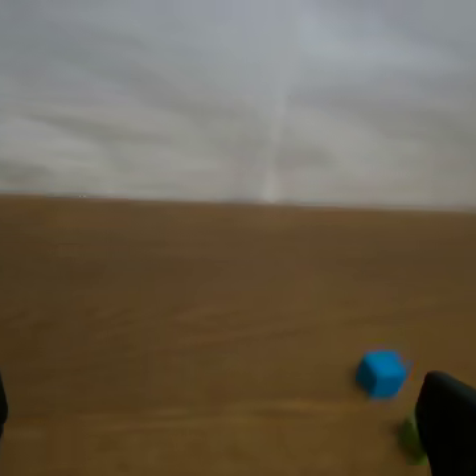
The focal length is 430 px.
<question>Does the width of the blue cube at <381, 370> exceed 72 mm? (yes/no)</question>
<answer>No</answer>
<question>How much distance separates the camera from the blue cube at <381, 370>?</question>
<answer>340 mm</answer>
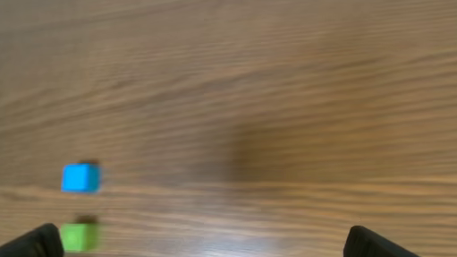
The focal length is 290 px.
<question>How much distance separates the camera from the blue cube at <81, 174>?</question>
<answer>315 mm</answer>
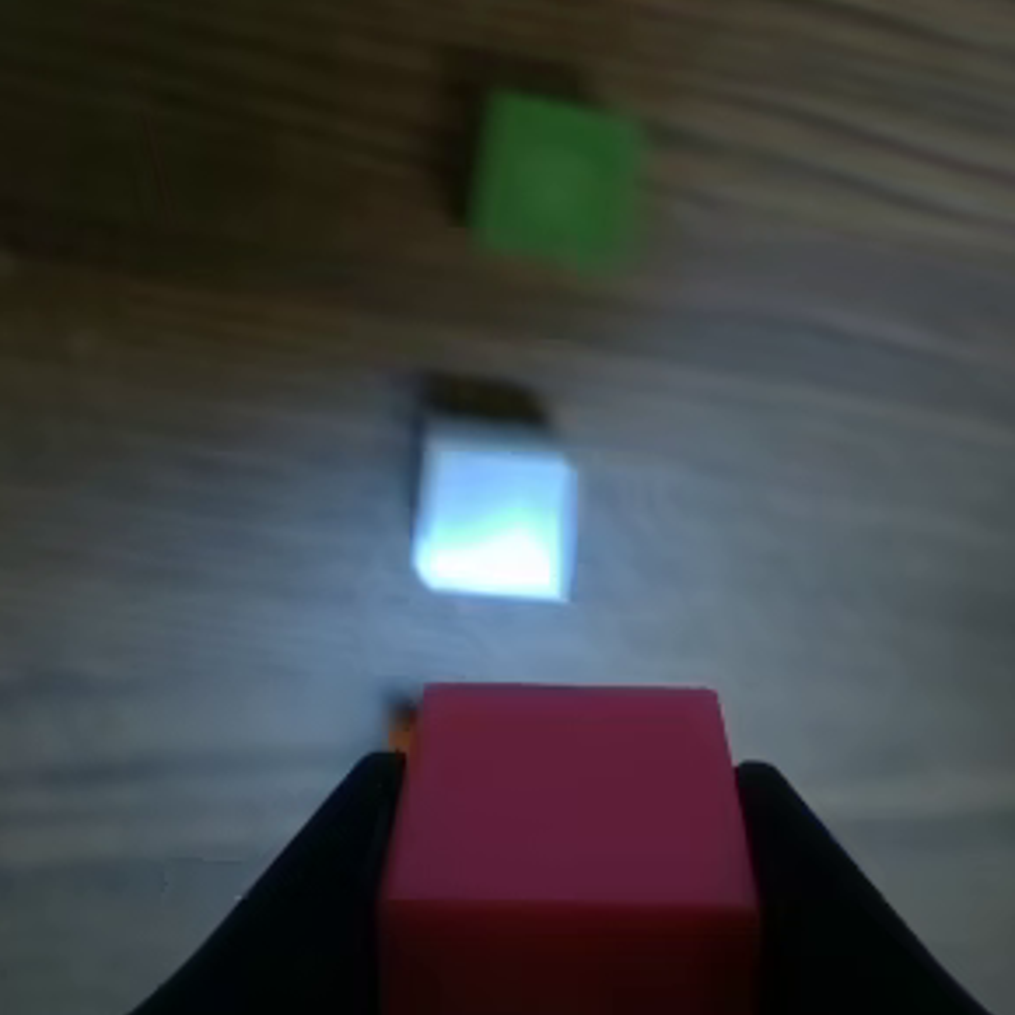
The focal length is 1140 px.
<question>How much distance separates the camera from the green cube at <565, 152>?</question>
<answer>193 mm</answer>
